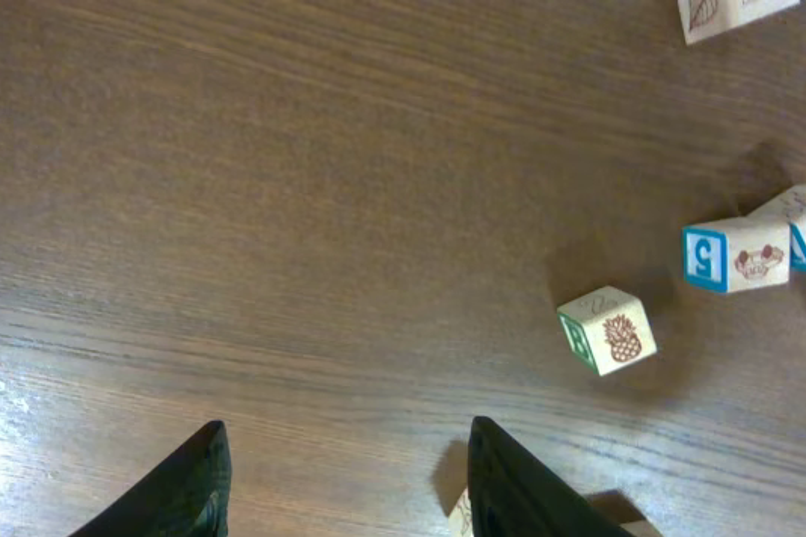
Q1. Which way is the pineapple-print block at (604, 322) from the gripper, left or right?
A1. right

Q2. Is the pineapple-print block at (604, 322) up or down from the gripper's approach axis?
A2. down

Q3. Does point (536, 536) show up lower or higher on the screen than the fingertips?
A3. lower

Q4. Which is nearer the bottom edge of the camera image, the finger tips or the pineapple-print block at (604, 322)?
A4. the finger tips

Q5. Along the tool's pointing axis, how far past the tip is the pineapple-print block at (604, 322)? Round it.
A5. approx. 5 in

